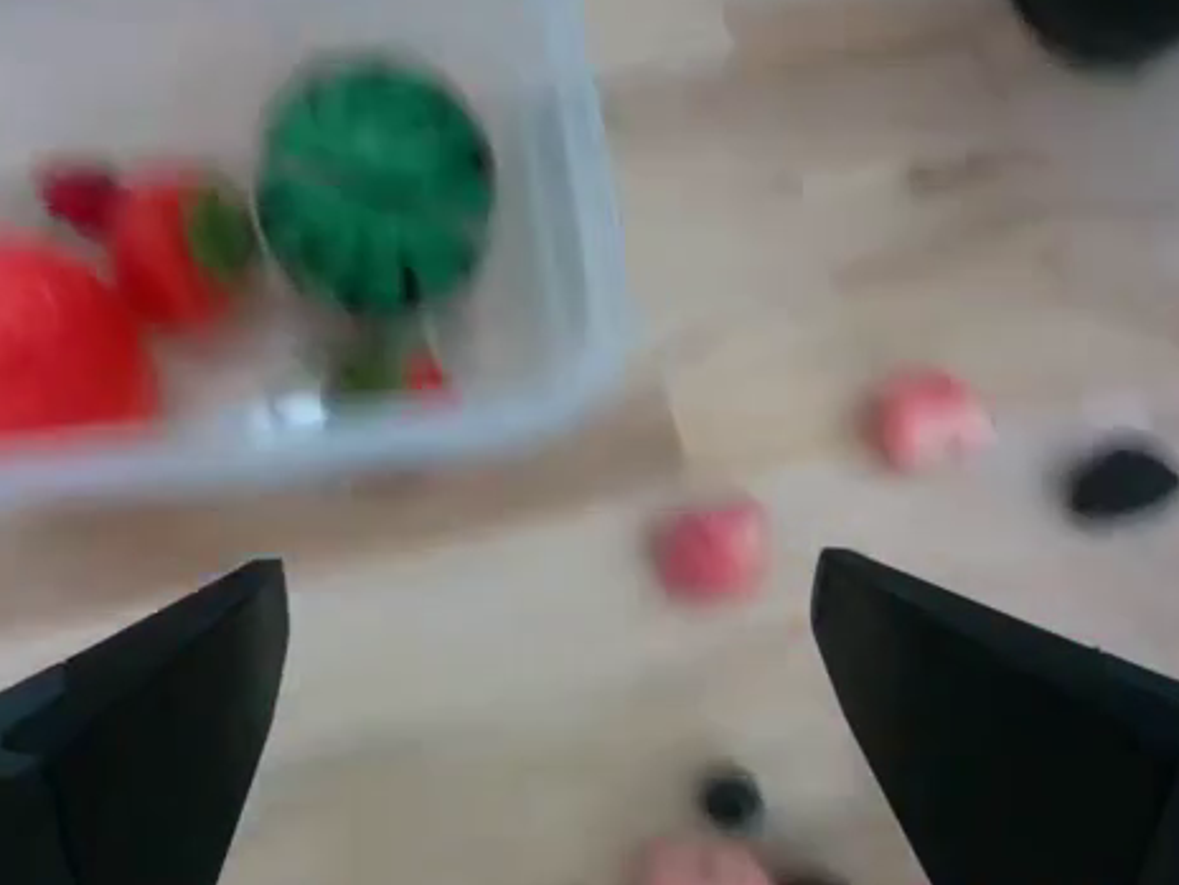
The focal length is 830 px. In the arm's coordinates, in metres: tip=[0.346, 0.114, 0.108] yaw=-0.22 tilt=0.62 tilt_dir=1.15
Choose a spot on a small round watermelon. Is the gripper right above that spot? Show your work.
Small round watermelon: at (379, 164)
Where the gripper would land: (445, 627)
Error right in the image ≈ -0.023 m
Error up in the image ≈ 0.106 m
Image right, in the arm's axes = (cos(yaw), sin(yaw)) = (cos(-0.22), sin(-0.22)) = (0.976, -0.218)
Image up, in the arm's axes = (-sin(yaw), cos(yaw)) = (0.218, 0.976)
Move = error right × image right + error up × image up = -0.023 × (0.976, -0.218) + 0.106 × (0.218, 0.976) = (0.001, 0.108) m
New position = tip + move = (0.346, 0.114) + (0.001, 0.108) = (0.347, 0.222) m
Length of the move = √(0.001² + 0.108²) = 0.108 m
Lined up (within 0.02 m)? 0.108 ≥ 0.02, so no
